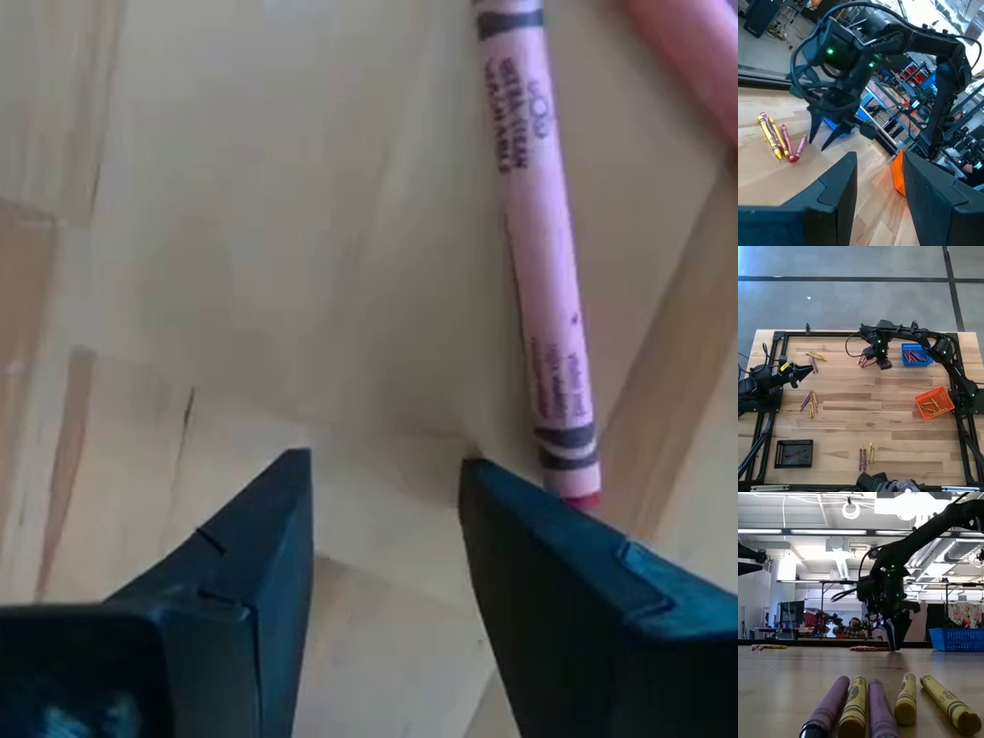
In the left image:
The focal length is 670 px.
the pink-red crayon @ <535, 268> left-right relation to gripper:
Right.
